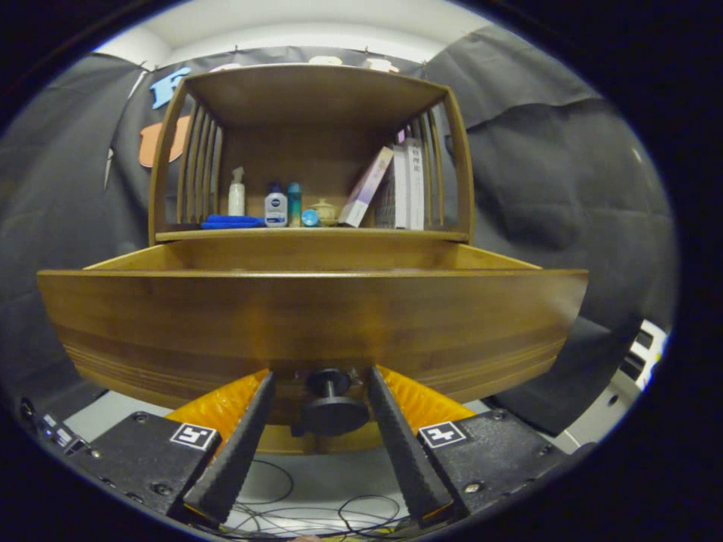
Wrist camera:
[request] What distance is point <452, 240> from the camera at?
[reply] 40 cm from the camera.
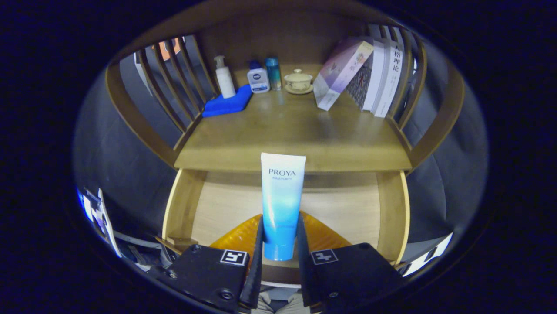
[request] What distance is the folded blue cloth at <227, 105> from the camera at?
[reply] 34 cm from the camera.
